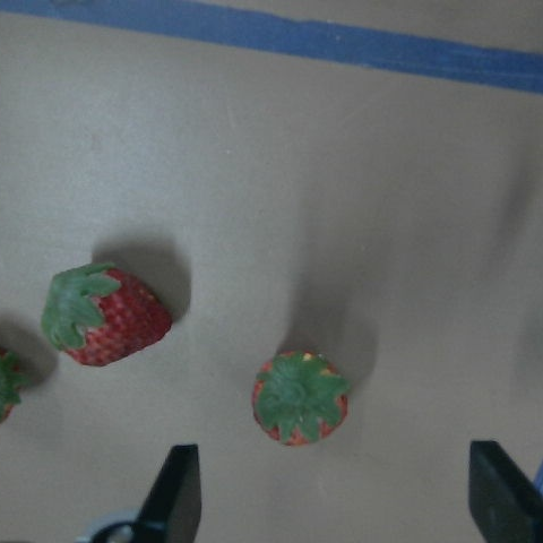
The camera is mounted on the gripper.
With the gripper as reference, the strawberry near (101, 317) sits to the left.
Seen from the camera, the strawberry near (101, 317) lies at a depth of 6 inches.
In the wrist camera frame, the gripper points at the strawberry near (101, 317) by going up.
